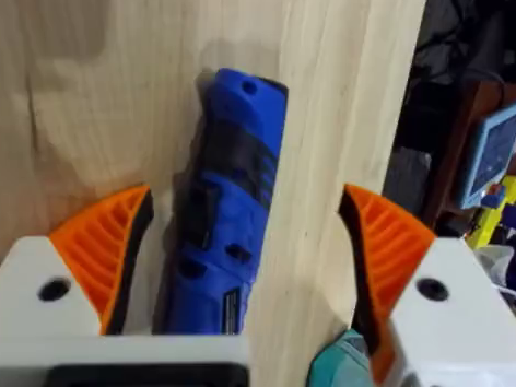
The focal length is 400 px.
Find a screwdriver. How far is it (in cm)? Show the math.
Location: (229, 201)
Opposite edges: (188, 199), (268, 214)
Span in the image = sqrt((268 - 188)**2 + (214 - 199)**2) = 81 px
Real span ~ 4.1 cm
Depth = focal length * real span / span in the image = 400 * 4.1 / 81 = 20.2 cm
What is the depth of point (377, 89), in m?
0.328
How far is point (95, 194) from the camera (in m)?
0.183
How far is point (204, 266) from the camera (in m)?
0.191
